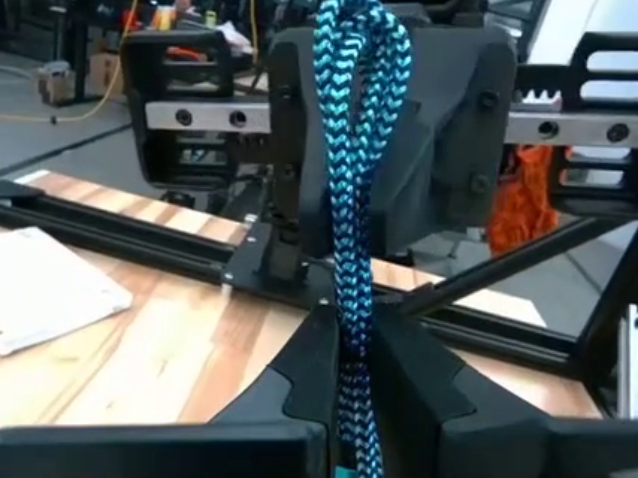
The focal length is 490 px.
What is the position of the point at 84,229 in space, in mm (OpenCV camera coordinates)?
(-278, -11, 562)

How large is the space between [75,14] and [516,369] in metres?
4.386

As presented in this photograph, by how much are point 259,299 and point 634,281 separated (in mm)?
396

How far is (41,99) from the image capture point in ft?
13.148

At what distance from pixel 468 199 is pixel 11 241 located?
1.670ft

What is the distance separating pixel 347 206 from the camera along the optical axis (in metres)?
0.099

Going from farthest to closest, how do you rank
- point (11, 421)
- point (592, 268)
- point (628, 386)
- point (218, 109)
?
point (592, 268) > point (628, 386) > point (11, 421) > point (218, 109)

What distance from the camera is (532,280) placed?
3112 millimetres

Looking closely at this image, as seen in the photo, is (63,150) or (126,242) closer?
(126,242)

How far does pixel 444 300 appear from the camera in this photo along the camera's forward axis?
53.3 centimetres

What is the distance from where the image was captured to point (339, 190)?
0.098 metres

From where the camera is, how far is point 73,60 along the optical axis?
14.020ft

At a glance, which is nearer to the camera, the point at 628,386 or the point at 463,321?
the point at 628,386

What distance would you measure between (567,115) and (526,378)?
17.50 inches

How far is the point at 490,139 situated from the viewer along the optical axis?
5.81 inches

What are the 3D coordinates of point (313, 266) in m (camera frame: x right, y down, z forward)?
(-0.008, 0.033, 0.579)

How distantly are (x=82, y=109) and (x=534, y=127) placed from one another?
15.051 ft

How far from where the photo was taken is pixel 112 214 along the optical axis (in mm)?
603

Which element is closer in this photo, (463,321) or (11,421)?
(11,421)

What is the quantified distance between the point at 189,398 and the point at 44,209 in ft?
1.134

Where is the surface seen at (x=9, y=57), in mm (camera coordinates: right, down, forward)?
(-3184, -1867, 4846)

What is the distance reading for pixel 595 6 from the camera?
12.436 feet

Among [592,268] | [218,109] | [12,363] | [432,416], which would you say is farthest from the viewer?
[592,268]
